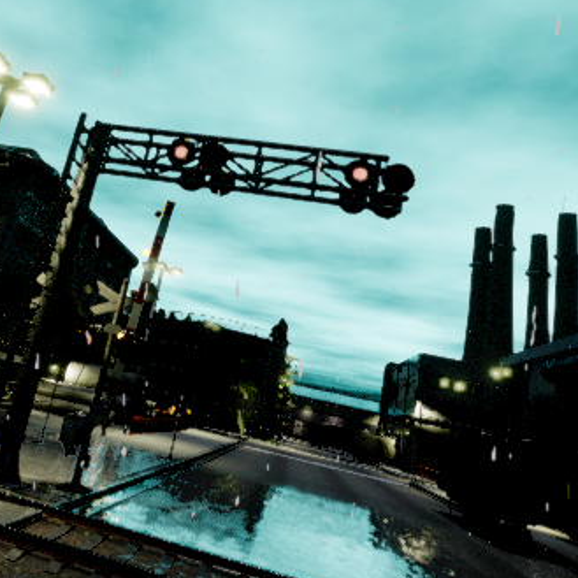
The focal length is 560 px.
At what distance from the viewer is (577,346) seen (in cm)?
3554

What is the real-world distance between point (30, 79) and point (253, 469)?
2529 cm

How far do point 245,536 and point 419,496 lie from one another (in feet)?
104

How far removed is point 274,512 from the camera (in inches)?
787

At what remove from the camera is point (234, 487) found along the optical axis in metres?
23.5

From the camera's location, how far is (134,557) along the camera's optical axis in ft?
33.1

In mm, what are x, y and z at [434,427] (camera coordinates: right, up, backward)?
(17405, -17001, -79340)

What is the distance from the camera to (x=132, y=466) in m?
20.0

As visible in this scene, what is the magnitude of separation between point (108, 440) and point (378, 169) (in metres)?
19.9

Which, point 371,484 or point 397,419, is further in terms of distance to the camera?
point 397,419

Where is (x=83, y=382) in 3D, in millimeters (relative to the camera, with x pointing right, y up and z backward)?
(-15782, -6999, -41660)

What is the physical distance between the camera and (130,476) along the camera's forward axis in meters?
17.4

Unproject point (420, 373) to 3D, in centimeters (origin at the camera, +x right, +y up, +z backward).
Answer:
(1622, -1045, -8056)

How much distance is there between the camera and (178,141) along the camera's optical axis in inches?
502

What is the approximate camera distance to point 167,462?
23.4 m

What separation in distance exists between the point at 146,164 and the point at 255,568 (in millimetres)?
8757

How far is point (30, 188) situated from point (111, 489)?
78.4ft

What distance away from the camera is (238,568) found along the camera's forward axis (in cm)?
1064

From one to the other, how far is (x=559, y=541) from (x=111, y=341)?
27.0m
